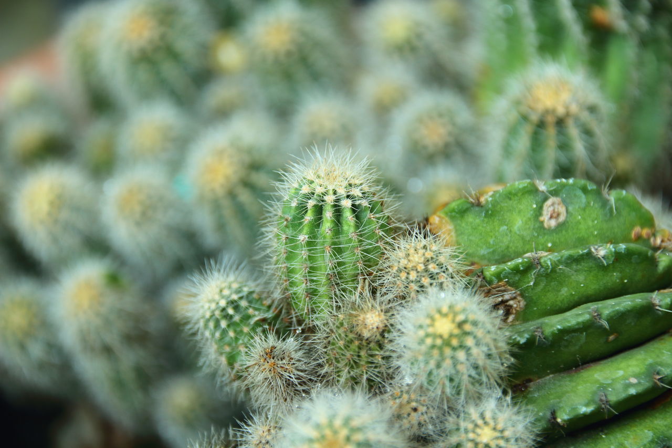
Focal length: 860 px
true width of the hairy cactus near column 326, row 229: 2.8 centimeters
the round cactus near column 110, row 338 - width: 3.1 centimeters
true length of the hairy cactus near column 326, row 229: 4.1 centimeters
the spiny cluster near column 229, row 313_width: 2.2 centimeters
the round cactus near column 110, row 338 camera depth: 26.6 centimeters
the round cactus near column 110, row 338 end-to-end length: 5.7 centimeters
